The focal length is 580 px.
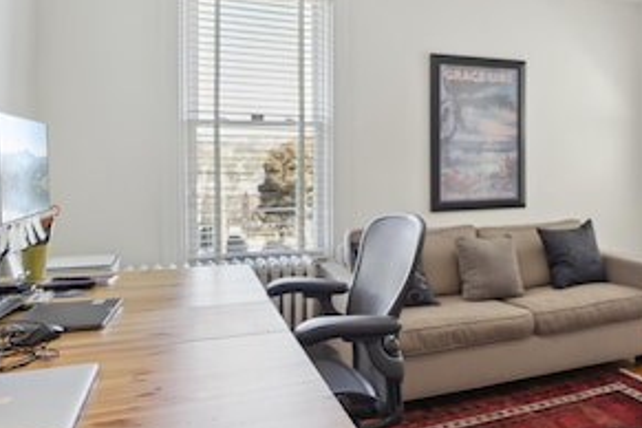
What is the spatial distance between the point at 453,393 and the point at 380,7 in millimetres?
2416

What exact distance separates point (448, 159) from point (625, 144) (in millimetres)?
1603

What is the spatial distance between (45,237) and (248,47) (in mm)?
1649

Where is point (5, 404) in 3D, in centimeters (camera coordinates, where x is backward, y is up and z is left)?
(-118, -32, 51)

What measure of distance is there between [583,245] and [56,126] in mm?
3090

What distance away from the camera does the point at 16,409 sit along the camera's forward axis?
1151 mm

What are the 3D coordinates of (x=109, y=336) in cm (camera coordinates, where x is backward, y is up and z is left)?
(-167, -30, 50)

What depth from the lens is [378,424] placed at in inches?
71.0

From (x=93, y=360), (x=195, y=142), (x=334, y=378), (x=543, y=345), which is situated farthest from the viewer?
(x=195, y=142)

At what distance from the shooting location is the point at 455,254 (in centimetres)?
341

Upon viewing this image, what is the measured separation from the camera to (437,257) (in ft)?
11.1

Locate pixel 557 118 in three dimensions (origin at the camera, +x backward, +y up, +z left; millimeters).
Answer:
(-4053, 729, -1799)

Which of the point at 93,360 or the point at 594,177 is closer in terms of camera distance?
the point at 93,360

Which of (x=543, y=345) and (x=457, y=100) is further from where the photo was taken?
(x=457, y=100)

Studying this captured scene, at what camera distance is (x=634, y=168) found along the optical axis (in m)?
4.24

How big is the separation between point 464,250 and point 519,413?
975 millimetres

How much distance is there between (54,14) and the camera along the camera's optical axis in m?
3.41

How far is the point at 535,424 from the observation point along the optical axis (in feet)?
8.43

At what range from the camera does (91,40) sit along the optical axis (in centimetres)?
346

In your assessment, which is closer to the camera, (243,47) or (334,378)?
(334,378)

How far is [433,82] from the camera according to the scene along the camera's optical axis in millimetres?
3800

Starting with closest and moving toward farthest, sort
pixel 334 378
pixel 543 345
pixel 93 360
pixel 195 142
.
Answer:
pixel 93 360, pixel 334 378, pixel 543 345, pixel 195 142

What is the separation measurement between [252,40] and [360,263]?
1.97 m
